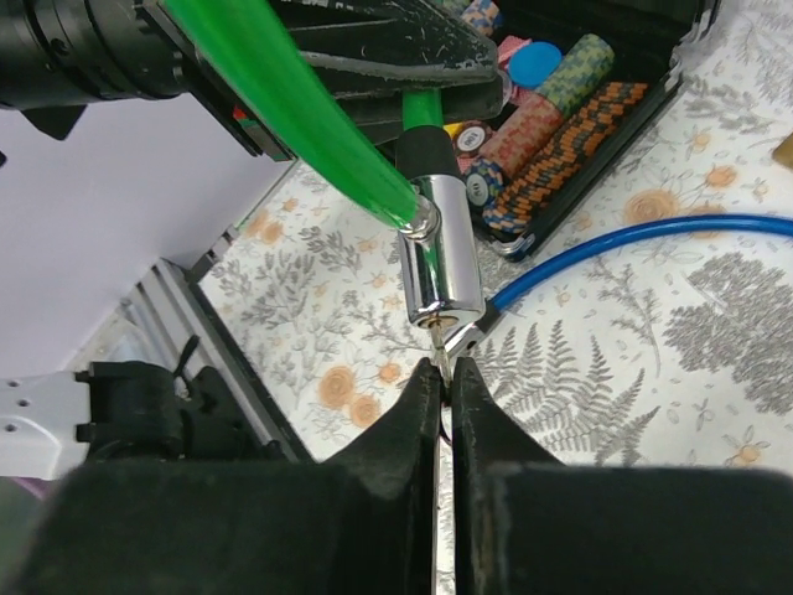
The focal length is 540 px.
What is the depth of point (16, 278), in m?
0.60
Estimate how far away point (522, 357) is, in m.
0.41
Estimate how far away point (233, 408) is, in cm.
51.5
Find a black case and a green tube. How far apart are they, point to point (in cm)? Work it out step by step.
Black case: pixel (643, 25), depth: about 43.2 cm
Green tube: pixel (238, 34), depth: about 7.7 cm
Difference in the image plane: about 26.5 cm
Depth difference = 43.2 - 7.7 = 35.5 cm
Distance = sqrt(difference in the image plane^2 + depth difference^2) = sqrt(26.5^2 + 35.5^2) = 44.3 cm
